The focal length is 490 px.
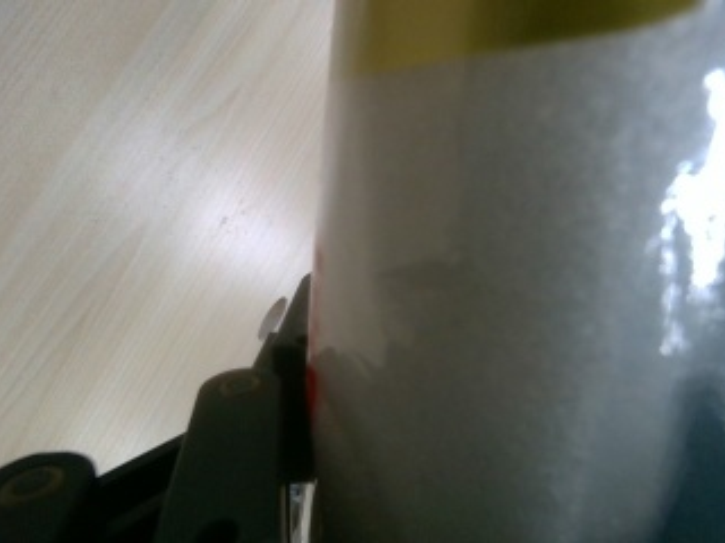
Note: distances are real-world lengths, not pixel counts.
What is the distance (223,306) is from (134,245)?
14.5cm

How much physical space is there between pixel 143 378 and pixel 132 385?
1.1 centimetres

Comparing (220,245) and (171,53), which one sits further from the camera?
(220,245)

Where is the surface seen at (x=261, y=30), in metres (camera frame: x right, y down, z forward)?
(-0.056, -0.134, 0.276)

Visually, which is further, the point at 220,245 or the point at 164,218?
the point at 220,245

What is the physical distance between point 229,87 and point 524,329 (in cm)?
25.7

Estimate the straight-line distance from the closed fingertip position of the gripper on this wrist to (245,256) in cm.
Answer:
30.4

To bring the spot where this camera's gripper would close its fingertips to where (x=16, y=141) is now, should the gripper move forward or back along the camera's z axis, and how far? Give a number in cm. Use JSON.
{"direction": "forward", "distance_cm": 6.3}

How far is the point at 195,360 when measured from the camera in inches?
15.88

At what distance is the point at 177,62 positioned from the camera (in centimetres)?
22.8

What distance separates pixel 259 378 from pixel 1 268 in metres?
0.169

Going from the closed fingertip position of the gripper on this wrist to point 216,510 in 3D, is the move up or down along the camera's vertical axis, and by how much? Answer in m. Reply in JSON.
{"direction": "down", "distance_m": 0.019}

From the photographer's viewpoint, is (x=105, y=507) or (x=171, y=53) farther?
(x=171, y=53)

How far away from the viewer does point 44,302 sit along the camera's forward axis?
0.729ft

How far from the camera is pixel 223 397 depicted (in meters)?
0.073

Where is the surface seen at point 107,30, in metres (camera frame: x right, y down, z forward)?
(-0.094, -0.090, 0.187)

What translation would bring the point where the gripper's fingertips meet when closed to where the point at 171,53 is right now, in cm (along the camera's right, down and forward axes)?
(-9.9, -10.4, 11.0)

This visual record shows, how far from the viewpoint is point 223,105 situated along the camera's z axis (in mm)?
275

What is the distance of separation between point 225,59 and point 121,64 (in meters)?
0.070

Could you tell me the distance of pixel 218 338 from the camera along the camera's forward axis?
1.387ft

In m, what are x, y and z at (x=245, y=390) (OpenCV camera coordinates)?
(-0.017, 0.018, 0.075)

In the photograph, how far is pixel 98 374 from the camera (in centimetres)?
28.5

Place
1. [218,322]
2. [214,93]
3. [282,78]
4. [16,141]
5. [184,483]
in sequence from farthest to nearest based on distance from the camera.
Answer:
[218,322] > [282,78] > [214,93] > [16,141] > [184,483]

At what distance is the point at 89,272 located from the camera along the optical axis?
9.44 inches

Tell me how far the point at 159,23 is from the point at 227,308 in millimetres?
243

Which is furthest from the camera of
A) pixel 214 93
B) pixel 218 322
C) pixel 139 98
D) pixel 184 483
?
pixel 218 322

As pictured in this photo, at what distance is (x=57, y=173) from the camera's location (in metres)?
0.197
